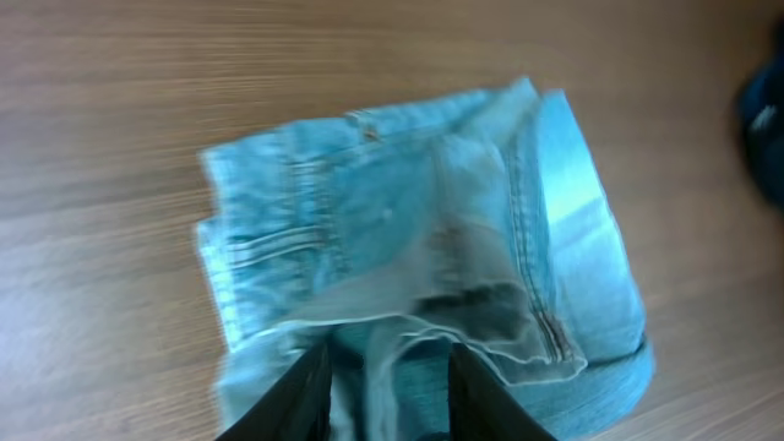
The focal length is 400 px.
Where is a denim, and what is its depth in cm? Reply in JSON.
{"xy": [409, 233], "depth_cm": 24.4}
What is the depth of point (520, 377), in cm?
20.9
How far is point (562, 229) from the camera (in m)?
0.27
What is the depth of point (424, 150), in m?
0.25
